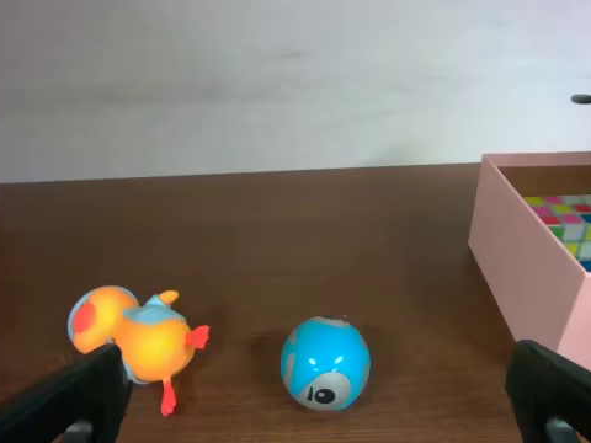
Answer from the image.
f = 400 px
If the photo is revealed on screen with an upward wipe, which of the cube seen at <586, 225> or the orange toy shows up first?
the orange toy
To line the cube seen at <586, 225> up horizontally with the ball in the image, which way should it slide, left or right?
left
Approaching the ball to sweep it apart from the cube seen at <586, 225>: come at it from the left or right, in camera terms?
right
If one sentence says the orange toy is not left of centre and another says the orange toy is not right of centre, which sentence is correct, the first or the second?
the second
